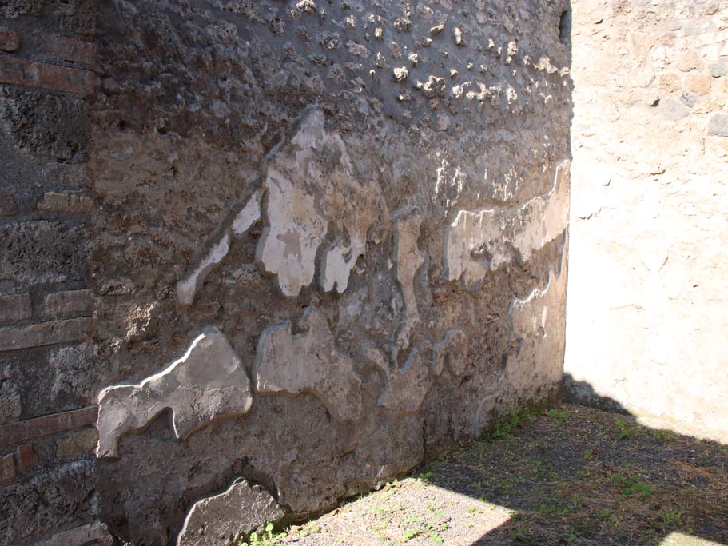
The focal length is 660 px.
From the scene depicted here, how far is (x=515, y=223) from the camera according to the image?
3626mm

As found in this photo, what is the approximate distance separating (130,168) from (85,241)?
1.10ft

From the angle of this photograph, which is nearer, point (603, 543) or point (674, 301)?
point (603, 543)

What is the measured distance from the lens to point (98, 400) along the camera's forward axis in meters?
1.87

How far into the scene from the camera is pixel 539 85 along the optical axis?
3.83 metres

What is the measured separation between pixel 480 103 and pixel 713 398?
6.80ft

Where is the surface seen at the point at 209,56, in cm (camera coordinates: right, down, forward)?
(-49, -70, 214)

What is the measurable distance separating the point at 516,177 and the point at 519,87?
0.51 m

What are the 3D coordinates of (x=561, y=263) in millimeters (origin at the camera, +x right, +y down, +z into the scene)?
(1222, -59, 4091)

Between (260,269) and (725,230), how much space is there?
2661 millimetres

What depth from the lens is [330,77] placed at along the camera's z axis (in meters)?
2.57

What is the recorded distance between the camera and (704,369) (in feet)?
12.0

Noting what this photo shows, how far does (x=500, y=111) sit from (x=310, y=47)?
136 centimetres

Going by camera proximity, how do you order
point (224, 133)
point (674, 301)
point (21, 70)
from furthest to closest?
1. point (674, 301)
2. point (224, 133)
3. point (21, 70)

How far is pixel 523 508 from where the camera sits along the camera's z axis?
9.17 feet

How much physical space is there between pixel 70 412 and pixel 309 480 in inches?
43.8

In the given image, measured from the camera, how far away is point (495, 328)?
11.6 feet

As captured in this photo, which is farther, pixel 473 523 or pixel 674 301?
pixel 674 301

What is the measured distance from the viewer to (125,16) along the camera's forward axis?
1949 millimetres

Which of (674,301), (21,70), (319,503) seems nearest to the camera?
(21,70)

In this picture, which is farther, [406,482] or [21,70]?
[406,482]

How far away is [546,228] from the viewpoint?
392 centimetres

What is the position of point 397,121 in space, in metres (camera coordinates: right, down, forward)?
(0.15, -0.66, 2.87)
